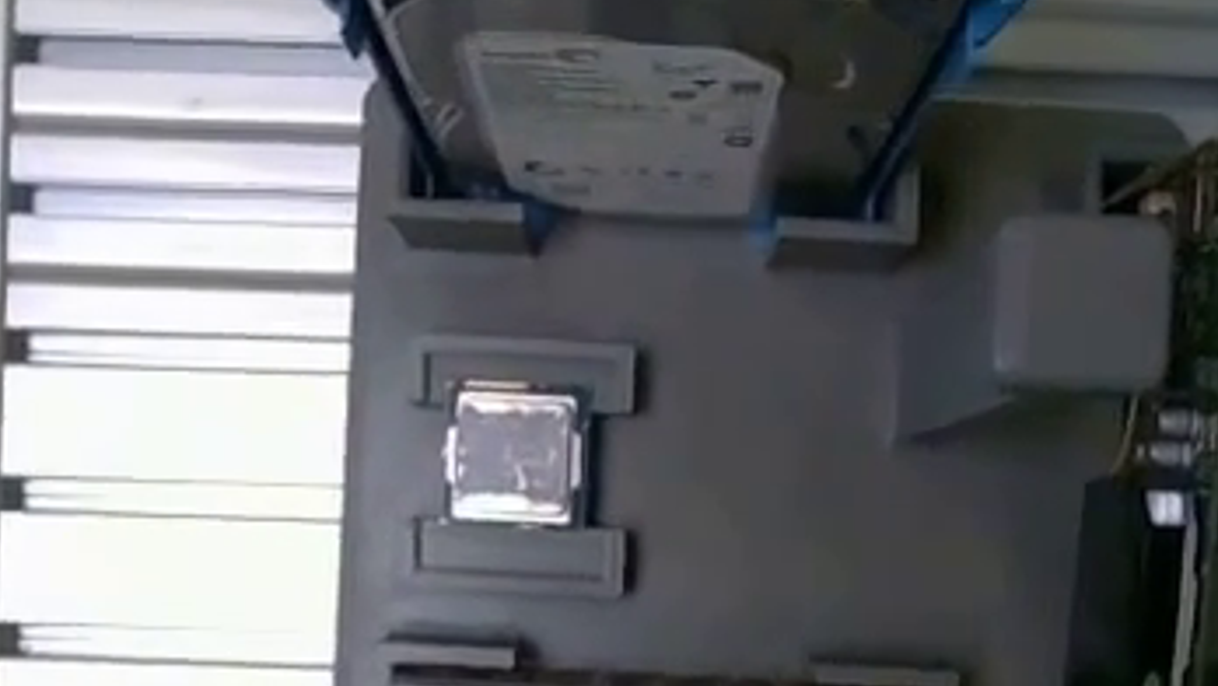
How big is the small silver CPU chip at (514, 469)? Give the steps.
Actual size ≈ 3.5 cm
Edge pixels: (514, 386), (514, 523)
Apparent size = 523 − 386 = 137 px
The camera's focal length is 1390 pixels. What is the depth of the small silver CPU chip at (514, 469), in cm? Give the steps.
Distance = focal length × actual size / apparent size = 1390 × 3.5 / 137 = 35.5 cm
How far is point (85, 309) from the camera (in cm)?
36.8
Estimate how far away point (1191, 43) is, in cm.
36.9
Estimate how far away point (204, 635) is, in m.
0.37
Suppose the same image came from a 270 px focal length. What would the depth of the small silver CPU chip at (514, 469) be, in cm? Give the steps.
Distance = focal length × actual size / apparent size = 270 × 3.5 / 137 = 6.9 cm
